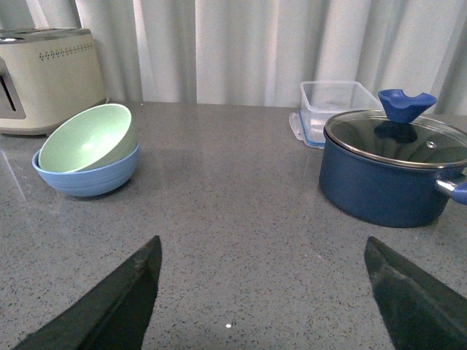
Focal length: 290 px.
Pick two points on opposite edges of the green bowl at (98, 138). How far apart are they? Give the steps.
Actual size ≈ 13.1 cm
Edge pixels: (39, 153), (134, 126)
Apparent size = √((134 − 39)² + (153 − 126)²) = 99 px
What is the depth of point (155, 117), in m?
0.677
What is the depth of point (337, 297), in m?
0.259
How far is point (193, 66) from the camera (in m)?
0.733
